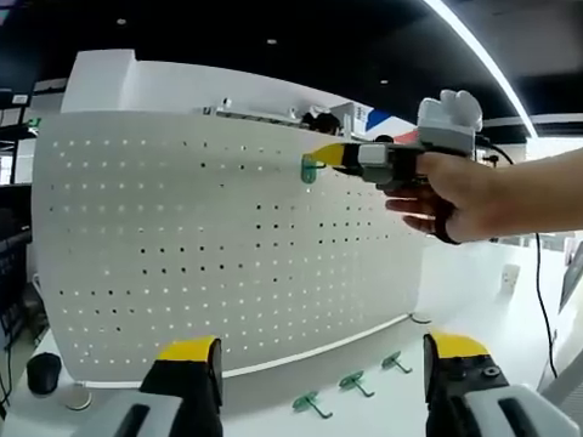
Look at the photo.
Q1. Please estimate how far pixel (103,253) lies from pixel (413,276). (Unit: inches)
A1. approx. 23.1in

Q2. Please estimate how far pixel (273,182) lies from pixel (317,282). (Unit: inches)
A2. approx. 6.8in

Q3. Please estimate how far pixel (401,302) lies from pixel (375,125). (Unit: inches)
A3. approx. 151.8in

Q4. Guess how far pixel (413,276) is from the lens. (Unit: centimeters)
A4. approx. 53.1cm

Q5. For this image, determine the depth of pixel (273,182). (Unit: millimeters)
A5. approx. 349mm

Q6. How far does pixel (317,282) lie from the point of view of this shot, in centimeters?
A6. approx. 40.0cm

